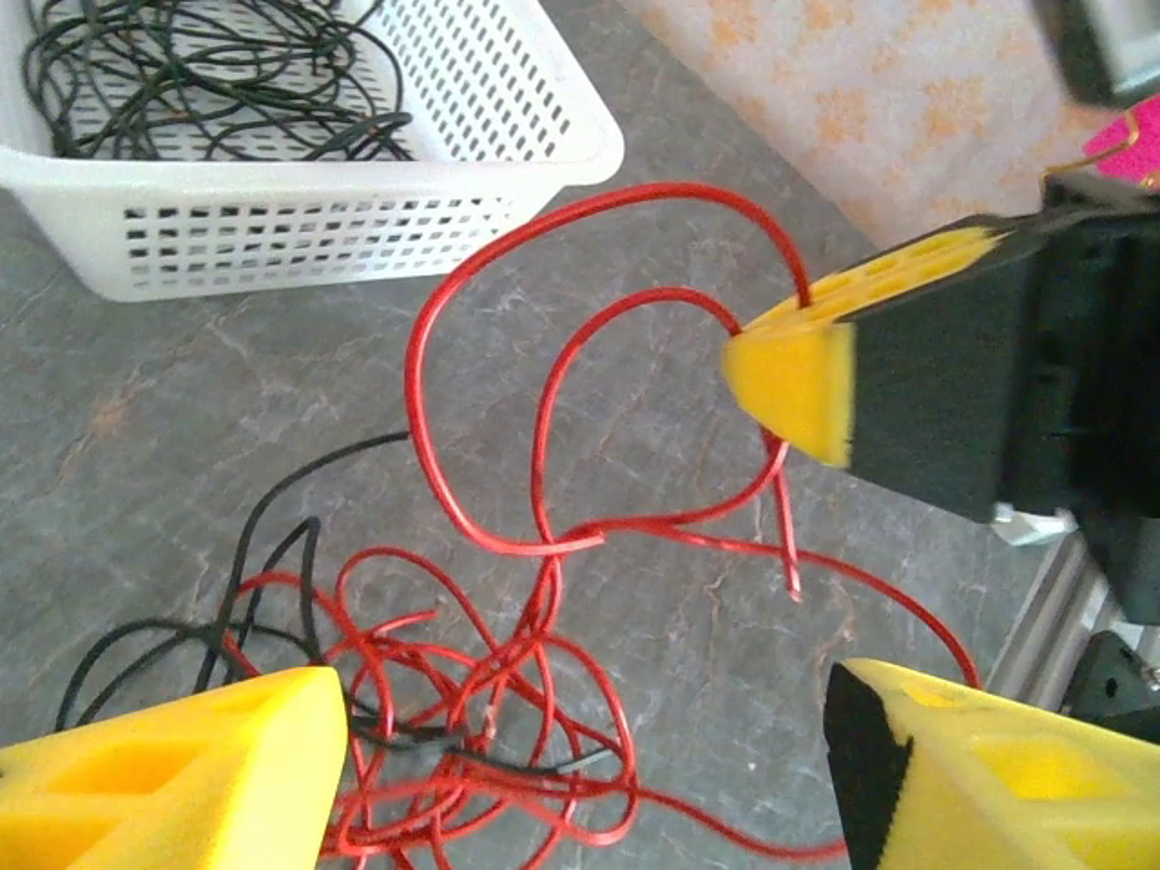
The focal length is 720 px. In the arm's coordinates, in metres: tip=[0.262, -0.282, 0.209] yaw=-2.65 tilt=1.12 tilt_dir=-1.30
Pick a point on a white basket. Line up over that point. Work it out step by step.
White basket: pixel (513, 125)
Going straight down, the gripper lands at: (355, 847)
Offset right in the picture ≈ 0.015 m
Offset up in the picture ≈ 0.332 m
Picture right, in the arm's axes = (cos(yaw), sin(yaw)) = (cos(-2.65), sin(-2.65)) = (-0.882, -0.472)
Picture up, in the arm's axes = (-sin(yaw), cos(yaw)) = (0.472, -0.882)
Move = offset right · picture right + offset up · picture up = 0.015 · (-0.882, -0.472) + 0.332 · (0.472, -0.882) = (0.143, -0.300) m
Goal = tip + move = (0.262, -0.282) + (0.143, -0.300) = (0.405, -0.582) m
Distance to move = √(0.143² + (-0.300)²) = 0.332 m
Lined up to begin with (within 0.02 m)? 0.332 ≥ 0.02, so no
